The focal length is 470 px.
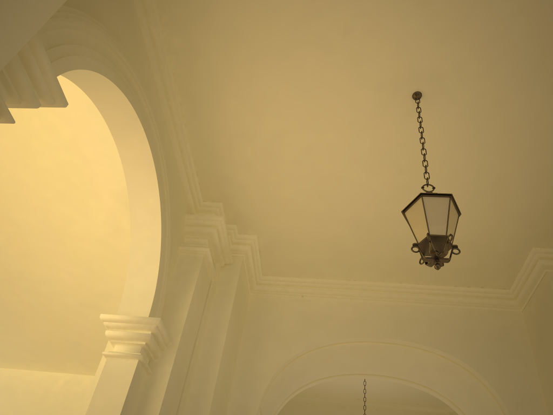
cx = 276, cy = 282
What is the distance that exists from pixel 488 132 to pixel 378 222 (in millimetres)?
1881

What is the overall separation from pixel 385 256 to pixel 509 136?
2484 millimetres

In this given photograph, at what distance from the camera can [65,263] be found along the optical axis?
343 inches

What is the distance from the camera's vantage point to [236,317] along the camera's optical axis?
712 cm

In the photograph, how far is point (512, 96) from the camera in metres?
5.17

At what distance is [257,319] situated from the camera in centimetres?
783

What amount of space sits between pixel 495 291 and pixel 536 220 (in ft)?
5.09

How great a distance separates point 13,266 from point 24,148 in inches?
123

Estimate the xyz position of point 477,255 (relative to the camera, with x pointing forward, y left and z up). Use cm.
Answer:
(715, -303, 42)

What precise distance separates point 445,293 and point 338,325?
1853 mm

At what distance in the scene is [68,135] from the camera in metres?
6.42

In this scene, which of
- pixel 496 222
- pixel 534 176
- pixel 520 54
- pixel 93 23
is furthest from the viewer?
pixel 496 222

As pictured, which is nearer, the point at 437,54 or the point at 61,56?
the point at 61,56

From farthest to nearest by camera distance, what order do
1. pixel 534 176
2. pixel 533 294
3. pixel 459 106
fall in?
1. pixel 533 294
2. pixel 534 176
3. pixel 459 106

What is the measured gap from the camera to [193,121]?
232 inches

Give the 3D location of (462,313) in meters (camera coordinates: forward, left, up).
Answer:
(7.68, -3.02, -0.50)

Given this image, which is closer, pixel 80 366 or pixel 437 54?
pixel 437 54

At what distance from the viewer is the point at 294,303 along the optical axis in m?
7.98

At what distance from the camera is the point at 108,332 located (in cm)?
517

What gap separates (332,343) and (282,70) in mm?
4136

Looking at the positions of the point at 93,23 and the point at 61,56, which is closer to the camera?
the point at 61,56

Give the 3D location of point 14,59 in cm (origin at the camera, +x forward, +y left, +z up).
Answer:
(275, 152, 130)

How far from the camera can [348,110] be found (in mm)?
5529
